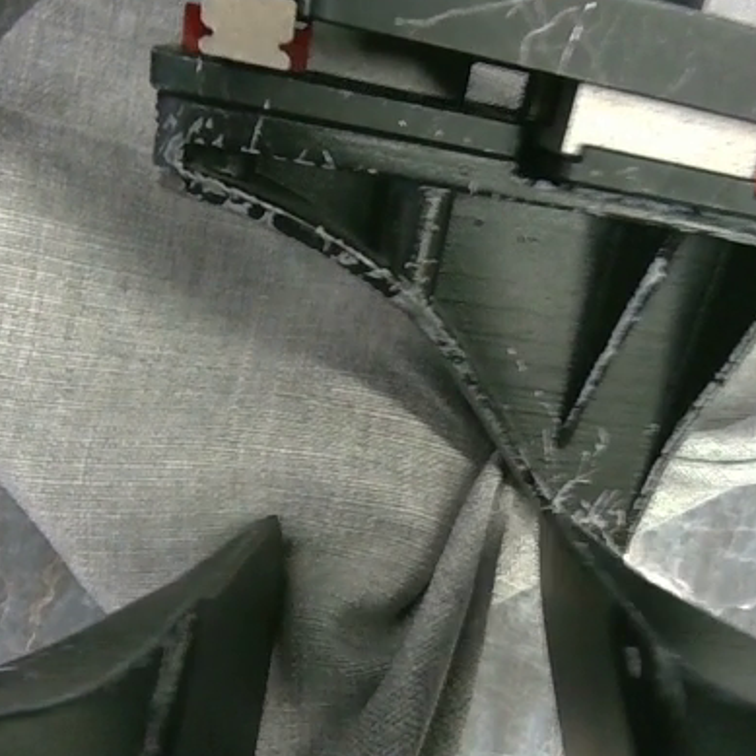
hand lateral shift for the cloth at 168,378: left by 0.053 meters
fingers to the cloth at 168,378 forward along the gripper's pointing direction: 0.036 meters
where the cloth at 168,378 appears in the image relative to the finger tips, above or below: above
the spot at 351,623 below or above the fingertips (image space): below
